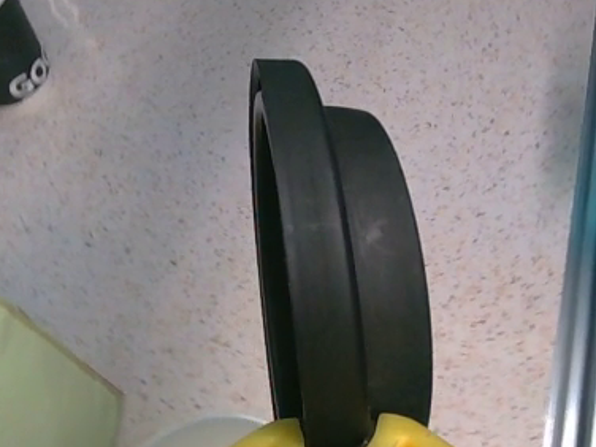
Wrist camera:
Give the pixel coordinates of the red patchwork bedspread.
I can't spot any red patchwork bedspread.
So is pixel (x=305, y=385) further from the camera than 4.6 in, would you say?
no
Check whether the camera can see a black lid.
yes
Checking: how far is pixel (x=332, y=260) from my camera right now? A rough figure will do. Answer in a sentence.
Measured from the camera, pixel (x=332, y=260) is 3 in away.
